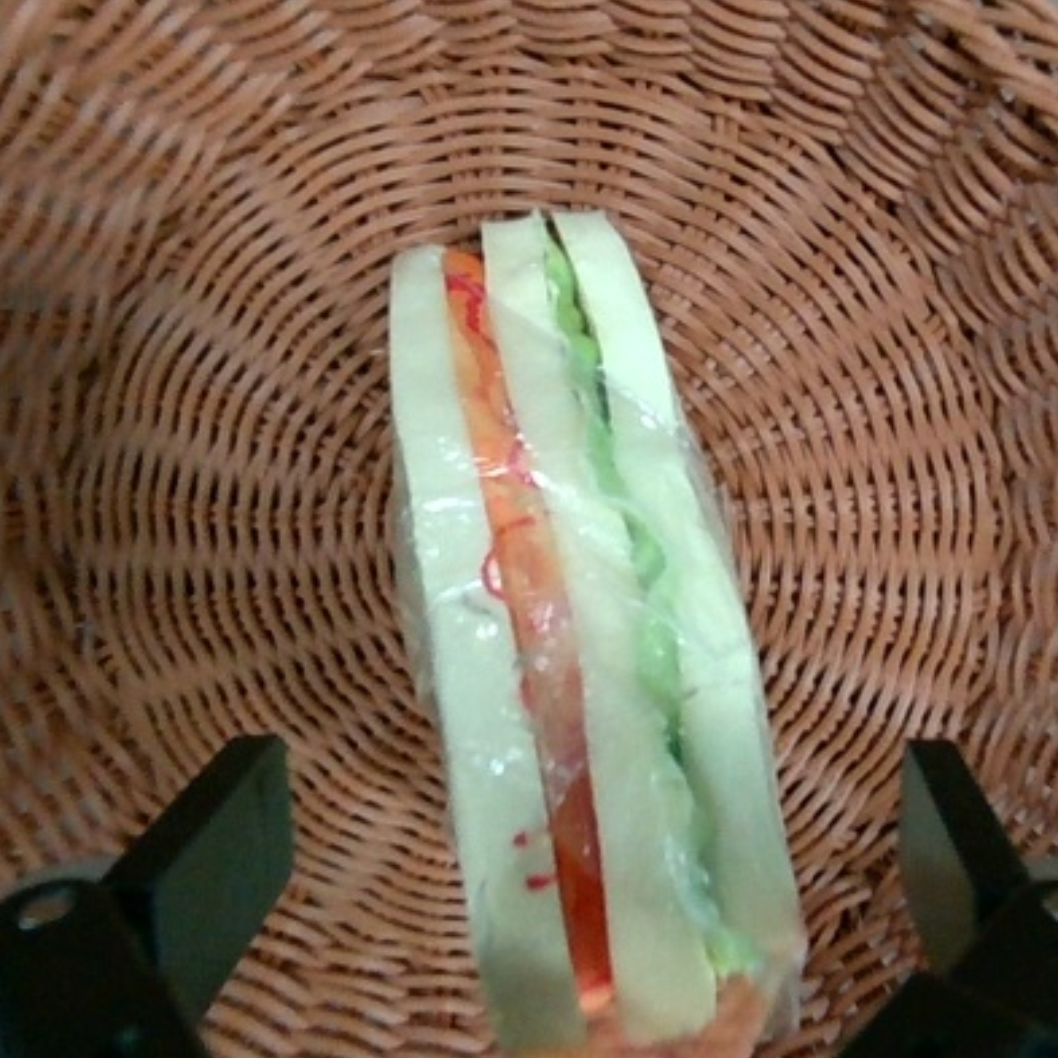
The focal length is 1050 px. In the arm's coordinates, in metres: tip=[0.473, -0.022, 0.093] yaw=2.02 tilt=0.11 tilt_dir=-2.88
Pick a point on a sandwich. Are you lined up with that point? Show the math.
Sandwich: at (577, 580)
Where the gripper would land: (602, 763)
Offset right in the image ≈ -0.004 m
Offset up in the image ≈ 0.029 m
Image right, in the arm's axes = (cos(yaw), sin(yaw)) = (cos(2.02), sin(2.02)) = (-0.434, 0.901)
Image up, in the arm's axes = (-sin(yaw), cos(yaw)) = (-0.901, -0.434)
Move = offset right × image right + offset up × image up = -0.004 × (-0.434, 0.901) + 0.029 × (-0.901, -0.434) = (-0.024, -0.016) m
Goal = tip + move = (0.473, -0.022) + (-0.024, -0.016) = (0.449, -0.038) m
Distance to move = √((-0.024)² + (-0.016)²) = 0.029 m
Lined up (within 0.02 m)? 0.029 ≥ 0.02, so no
